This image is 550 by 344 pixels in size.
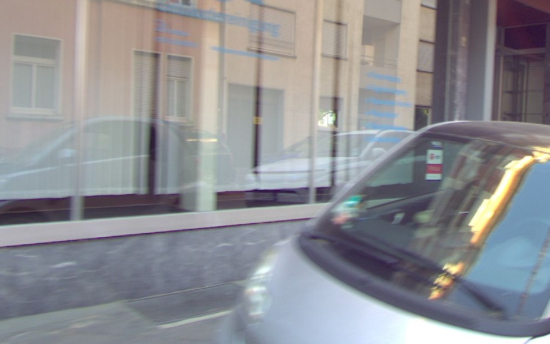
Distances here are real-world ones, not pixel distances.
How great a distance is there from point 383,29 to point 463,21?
100 centimetres

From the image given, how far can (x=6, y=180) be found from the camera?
4566 mm

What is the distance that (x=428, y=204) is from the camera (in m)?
3.35

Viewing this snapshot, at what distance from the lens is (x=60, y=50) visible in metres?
4.66

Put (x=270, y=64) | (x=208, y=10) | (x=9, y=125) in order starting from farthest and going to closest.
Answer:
(x=270, y=64) > (x=208, y=10) > (x=9, y=125)

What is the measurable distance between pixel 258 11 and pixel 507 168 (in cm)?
385

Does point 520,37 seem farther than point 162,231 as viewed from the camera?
Yes

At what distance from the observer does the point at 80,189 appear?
491 cm

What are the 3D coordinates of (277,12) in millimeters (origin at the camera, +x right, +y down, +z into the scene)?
(39, -1571, 5952)

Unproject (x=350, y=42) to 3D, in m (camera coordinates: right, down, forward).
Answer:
(0.88, -1.43, 6.60)

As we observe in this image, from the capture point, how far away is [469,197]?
363 cm

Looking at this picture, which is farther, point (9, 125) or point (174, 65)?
point (174, 65)

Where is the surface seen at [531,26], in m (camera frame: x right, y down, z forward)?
(4.65, -2.53, 10.01)

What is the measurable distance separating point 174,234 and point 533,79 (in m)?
9.41

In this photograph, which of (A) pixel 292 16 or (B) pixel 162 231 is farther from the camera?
(A) pixel 292 16

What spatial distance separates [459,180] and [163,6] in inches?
112

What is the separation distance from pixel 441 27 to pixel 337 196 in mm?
4990

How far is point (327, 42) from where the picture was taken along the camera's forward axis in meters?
6.34

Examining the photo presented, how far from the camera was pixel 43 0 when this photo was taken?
15.0 ft

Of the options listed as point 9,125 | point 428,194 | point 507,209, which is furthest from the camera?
point 9,125

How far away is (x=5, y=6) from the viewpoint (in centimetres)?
446

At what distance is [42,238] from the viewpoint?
420 cm

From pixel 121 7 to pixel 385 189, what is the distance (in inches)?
124
